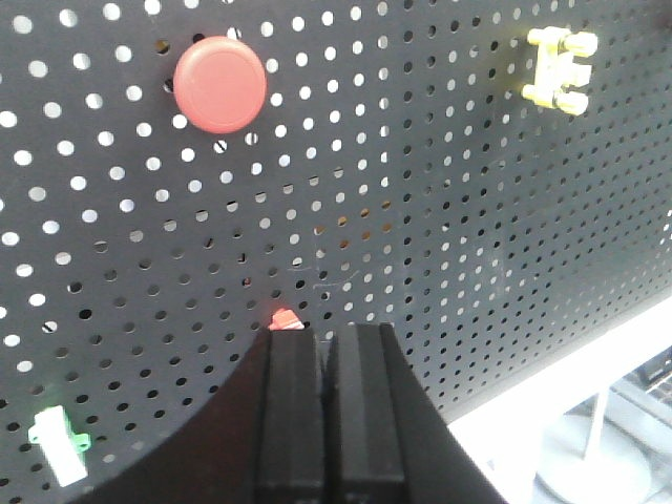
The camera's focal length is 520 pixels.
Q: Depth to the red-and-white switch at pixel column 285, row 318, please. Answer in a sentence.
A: It's about 11.8 in away.
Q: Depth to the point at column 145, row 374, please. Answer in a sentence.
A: It's about 11.1 in away.
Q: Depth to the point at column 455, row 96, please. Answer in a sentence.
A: It's about 12.0 in away.
